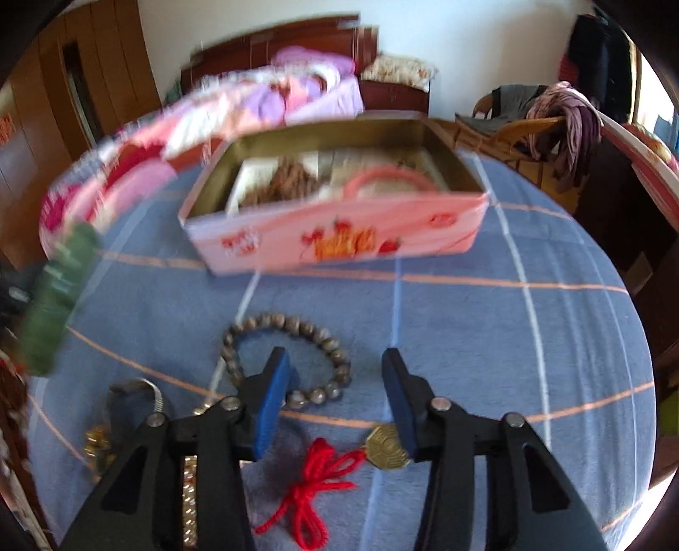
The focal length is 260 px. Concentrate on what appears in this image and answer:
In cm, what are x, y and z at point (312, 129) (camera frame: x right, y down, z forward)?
(-1.9, -16.1, 22.6)

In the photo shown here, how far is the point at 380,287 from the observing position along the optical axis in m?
0.155

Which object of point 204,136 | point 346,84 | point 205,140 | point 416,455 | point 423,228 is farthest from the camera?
point 346,84

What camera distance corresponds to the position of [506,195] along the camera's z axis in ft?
0.640

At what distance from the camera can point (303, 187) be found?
0.197 metres

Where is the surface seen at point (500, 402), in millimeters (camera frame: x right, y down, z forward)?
(87, 58, 103)

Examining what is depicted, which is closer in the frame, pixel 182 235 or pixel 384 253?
pixel 384 253

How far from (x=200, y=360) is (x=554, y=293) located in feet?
0.772

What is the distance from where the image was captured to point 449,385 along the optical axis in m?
0.114

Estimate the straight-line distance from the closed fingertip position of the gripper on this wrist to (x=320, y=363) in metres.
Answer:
0.007

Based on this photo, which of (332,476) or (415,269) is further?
(415,269)

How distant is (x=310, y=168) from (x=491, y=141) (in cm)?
94.0

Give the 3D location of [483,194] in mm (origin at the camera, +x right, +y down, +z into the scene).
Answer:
(91, -57, 129)

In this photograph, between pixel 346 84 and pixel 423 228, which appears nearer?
pixel 423 228

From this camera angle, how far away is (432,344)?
12.9cm

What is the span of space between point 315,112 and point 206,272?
3.831 ft

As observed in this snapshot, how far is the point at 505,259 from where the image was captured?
15.6 cm

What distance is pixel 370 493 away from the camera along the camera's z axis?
0.286 ft

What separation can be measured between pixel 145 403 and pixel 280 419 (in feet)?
0.291

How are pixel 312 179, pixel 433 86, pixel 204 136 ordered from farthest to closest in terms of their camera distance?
pixel 433 86, pixel 204 136, pixel 312 179

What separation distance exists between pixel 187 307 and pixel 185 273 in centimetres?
3.5

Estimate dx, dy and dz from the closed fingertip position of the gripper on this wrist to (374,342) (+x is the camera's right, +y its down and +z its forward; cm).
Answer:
(2.1, -0.8, 0.5)

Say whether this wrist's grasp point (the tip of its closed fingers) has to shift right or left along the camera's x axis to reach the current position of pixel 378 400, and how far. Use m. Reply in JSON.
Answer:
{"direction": "right", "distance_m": 0.021}

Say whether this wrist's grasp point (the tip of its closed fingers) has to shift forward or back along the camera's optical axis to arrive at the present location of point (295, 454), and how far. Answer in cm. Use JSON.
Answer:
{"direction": "back", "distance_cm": 2.8}

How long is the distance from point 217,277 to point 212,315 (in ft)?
0.106

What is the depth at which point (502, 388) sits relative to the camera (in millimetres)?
108

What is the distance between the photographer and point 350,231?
0.487 ft
